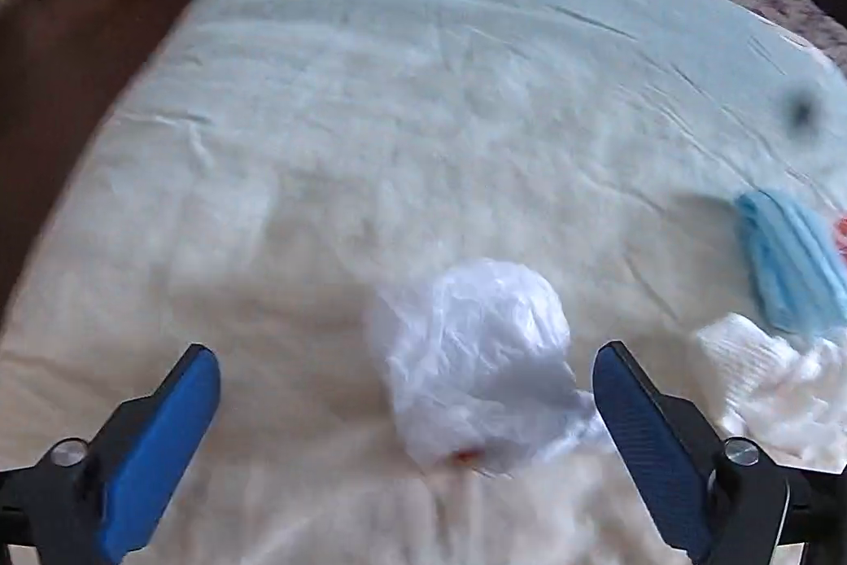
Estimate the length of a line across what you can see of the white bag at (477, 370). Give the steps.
Physical size ≈ 4.7 cm
Endpoints: (389, 399), (570, 340)
Apparent size = √((570 - 389)² + (399 - 340)²) = 190 px
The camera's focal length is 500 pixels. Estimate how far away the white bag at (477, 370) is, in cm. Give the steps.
Depth = focal length · physical size / apparent size = 500 · 4.7 / 190 = 12.4 cm
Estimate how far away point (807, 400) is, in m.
0.122
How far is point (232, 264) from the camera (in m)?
0.136
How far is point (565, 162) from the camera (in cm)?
17.6
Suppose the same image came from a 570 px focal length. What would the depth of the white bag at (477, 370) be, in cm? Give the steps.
Depth = focal length · physical size / apparent size = 570 · 4.7 / 190 = 14.1 cm
